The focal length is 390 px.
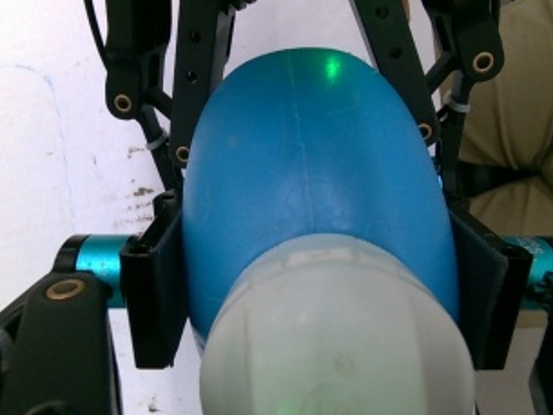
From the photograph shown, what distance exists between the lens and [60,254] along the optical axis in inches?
3.27

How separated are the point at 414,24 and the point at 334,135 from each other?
0.257 meters

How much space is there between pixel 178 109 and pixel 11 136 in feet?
0.860

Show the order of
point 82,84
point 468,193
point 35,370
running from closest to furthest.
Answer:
point 35,370 → point 82,84 → point 468,193

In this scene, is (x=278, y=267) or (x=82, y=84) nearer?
(x=278, y=267)

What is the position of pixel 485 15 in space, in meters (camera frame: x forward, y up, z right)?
(0.110, 0.054, 0.059)

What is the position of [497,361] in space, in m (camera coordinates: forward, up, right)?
(0.082, -0.032, 0.046)

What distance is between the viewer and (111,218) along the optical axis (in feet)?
1.028

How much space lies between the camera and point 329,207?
77 millimetres

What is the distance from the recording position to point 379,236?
0.077m

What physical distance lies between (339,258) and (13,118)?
1.131ft

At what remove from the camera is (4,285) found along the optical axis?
32.2 centimetres

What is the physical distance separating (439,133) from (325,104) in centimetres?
5.9

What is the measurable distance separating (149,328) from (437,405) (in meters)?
0.055

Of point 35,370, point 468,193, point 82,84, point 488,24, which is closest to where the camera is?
point 35,370

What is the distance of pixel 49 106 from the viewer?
1.020 ft

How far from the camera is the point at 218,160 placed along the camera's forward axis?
0.087 meters

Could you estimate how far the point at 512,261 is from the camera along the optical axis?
7.5cm

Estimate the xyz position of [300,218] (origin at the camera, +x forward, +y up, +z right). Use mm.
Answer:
(77, -2, 5)

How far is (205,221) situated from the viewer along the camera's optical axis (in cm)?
8.5

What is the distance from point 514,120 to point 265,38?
0.946 feet

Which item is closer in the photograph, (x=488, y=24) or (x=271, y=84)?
(x=271, y=84)

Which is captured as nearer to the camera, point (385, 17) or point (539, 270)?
point (539, 270)
